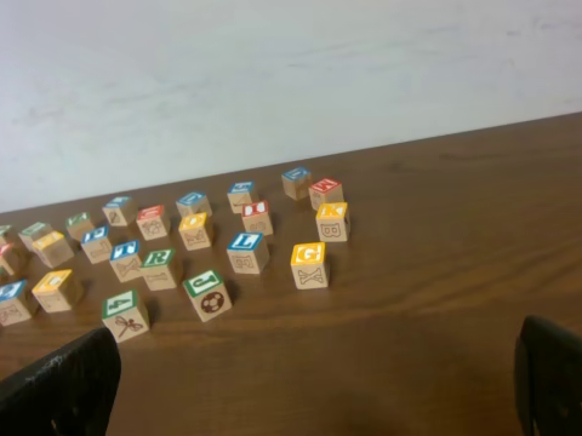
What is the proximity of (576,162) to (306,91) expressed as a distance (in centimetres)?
35.8

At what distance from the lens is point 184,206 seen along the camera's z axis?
0.499m

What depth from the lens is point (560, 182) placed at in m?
0.417

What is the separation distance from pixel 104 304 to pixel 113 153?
34.3 cm

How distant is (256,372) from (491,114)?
1.674 feet

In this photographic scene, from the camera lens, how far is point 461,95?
0.563 meters

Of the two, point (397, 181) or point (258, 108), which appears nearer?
point (397, 181)

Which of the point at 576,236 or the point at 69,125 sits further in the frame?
the point at 69,125

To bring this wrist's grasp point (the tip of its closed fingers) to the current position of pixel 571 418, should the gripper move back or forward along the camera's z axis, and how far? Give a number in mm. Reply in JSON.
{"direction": "back", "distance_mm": 17}

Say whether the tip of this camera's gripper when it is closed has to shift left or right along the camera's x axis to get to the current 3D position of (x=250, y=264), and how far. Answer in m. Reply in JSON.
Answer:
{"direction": "left", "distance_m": 0.044}

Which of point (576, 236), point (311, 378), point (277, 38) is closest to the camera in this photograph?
point (311, 378)

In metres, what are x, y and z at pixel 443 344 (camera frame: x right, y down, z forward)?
(0.110, 0.092, 0.279)

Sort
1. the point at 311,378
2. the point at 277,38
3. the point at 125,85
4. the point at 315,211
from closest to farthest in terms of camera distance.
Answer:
the point at 311,378, the point at 315,211, the point at 277,38, the point at 125,85

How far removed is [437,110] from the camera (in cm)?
57.6

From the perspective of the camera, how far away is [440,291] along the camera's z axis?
0.322 meters

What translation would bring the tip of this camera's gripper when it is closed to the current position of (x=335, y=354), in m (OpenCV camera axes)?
(0.029, 0.068, 0.198)

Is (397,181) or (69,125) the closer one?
(397,181)

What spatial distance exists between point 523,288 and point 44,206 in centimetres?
70.8

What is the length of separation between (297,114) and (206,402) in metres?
0.424

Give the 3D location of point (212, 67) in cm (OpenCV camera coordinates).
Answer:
(-10.9, -21.2, 55.7)

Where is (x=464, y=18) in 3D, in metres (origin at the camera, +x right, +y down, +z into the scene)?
(0.233, -0.267, 0.512)

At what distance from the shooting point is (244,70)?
21.97 inches

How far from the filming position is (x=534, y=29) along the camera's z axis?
51.4 centimetres

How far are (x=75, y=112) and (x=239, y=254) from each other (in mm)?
392

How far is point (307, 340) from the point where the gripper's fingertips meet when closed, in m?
0.224

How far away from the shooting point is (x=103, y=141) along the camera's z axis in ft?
2.030

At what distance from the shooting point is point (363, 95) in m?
0.569
